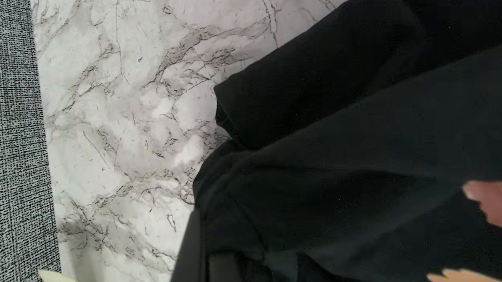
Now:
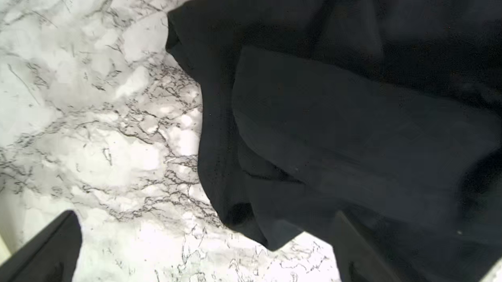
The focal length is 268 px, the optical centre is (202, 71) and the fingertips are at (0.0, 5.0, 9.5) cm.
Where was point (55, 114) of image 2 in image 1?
[123, 178]
